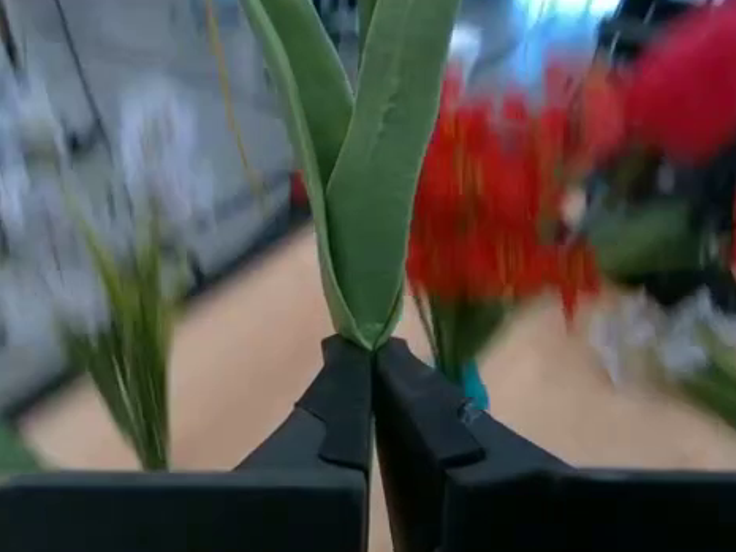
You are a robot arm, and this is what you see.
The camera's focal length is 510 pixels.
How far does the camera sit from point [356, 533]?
Close to 0.04 meters.

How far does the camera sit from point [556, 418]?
Close to 0.46 meters.

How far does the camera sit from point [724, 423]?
Close to 0.47 meters.

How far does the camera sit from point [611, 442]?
Close to 0.45 meters.

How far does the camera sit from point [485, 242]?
Close to 0.20 meters.

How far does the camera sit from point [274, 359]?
Close to 0.48 meters.

